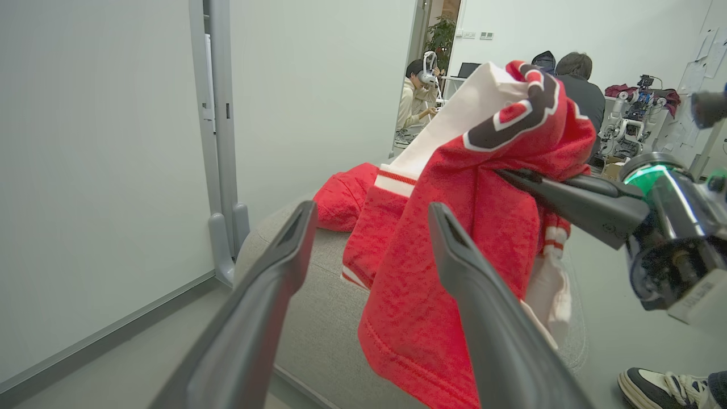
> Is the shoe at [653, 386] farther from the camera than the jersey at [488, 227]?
Yes.
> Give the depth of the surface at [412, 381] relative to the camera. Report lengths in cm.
17.1 cm from the camera.
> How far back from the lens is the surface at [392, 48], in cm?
Around 121.2 cm.
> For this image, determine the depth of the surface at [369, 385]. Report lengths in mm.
Approximately 367 mm.
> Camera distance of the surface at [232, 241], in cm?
Around 76.1 cm.
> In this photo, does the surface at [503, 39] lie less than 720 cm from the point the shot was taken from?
Yes.
